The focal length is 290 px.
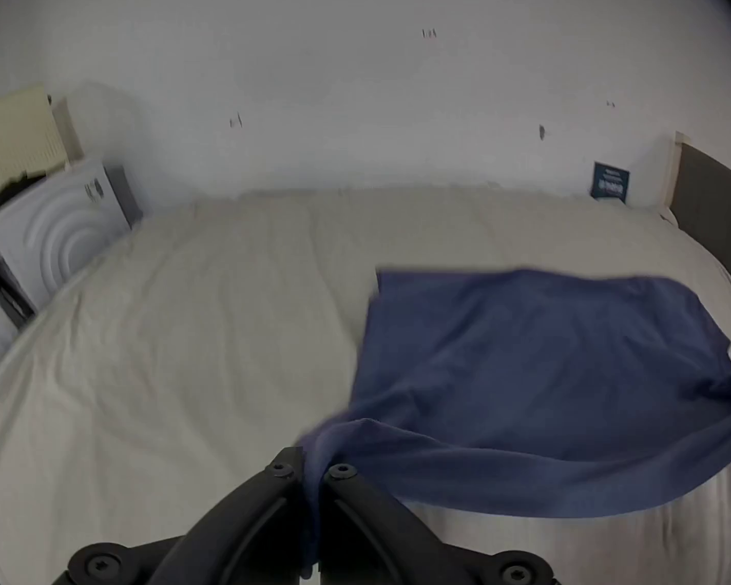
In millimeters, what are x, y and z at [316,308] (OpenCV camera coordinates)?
(-61, 21, 367)

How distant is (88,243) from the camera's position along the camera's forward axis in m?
0.731

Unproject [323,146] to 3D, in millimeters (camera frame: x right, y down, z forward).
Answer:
(-118, -463, 851)

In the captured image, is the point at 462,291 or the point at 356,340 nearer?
the point at 356,340

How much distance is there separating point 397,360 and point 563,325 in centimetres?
21.9

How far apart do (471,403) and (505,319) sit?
0.127m

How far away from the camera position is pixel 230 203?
2.582 ft

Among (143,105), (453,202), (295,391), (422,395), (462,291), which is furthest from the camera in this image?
(143,105)

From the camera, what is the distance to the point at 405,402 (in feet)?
0.793

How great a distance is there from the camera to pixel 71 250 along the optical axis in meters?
0.655

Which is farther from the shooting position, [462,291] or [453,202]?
[453,202]

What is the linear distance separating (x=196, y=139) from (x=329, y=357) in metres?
0.995

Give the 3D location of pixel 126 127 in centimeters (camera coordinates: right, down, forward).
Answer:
(-91.9, -71.7, 79.0)

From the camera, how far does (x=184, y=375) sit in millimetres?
286

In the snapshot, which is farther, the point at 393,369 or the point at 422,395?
the point at 393,369

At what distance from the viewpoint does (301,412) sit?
0.251 metres

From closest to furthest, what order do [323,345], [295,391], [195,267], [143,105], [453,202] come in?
[295,391] < [323,345] < [195,267] < [453,202] < [143,105]

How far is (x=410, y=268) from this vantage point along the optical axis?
1.413 feet

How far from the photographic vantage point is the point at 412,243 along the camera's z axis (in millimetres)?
495

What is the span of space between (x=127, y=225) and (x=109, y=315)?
82.0 centimetres

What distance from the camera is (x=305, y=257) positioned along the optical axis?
47.4 centimetres

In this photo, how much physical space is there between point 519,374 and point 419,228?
1.147 ft

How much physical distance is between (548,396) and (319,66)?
934mm
